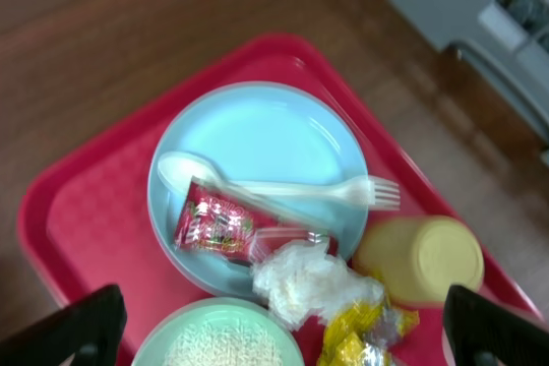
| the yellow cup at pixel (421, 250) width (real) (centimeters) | 5.9 |
